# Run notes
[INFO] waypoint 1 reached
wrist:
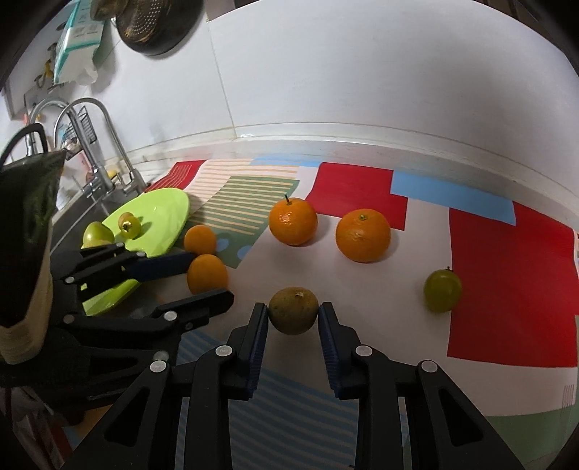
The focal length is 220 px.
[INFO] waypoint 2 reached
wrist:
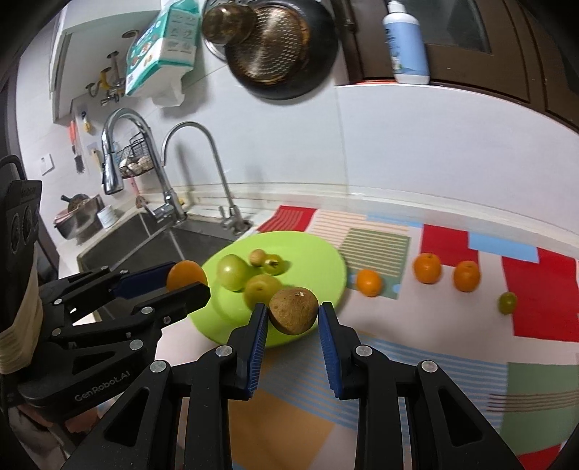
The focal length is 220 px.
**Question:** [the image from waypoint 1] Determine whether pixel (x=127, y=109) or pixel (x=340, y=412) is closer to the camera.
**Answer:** pixel (x=340, y=412)

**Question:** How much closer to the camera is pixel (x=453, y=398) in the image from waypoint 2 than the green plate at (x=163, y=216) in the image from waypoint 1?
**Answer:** 0.207 m

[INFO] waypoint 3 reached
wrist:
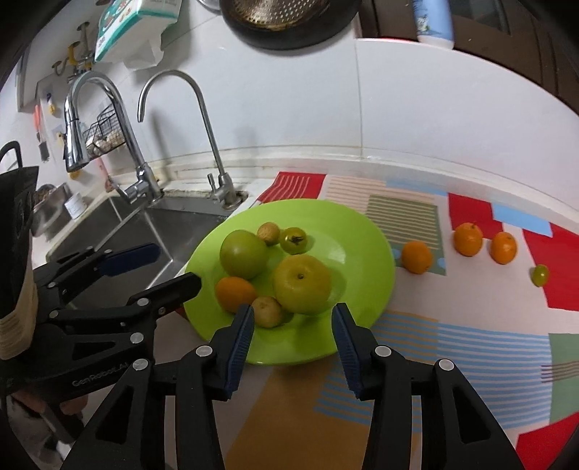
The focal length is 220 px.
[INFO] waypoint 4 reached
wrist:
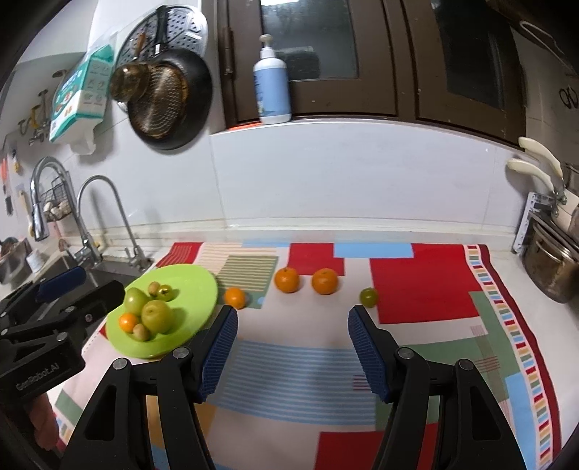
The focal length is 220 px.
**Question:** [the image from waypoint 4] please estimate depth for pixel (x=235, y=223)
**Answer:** approx. 0.478 m

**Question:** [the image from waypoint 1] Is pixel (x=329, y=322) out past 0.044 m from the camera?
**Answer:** yes

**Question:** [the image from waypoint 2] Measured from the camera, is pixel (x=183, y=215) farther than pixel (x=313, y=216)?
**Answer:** yes

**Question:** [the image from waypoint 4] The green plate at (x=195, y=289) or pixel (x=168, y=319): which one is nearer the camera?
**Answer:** pixel (x=168, y=319)

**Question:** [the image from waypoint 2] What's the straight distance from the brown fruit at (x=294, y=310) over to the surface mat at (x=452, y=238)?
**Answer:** approx. 0.318 m

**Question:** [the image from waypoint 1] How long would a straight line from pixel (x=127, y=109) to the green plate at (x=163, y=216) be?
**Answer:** approx. 0.383 m

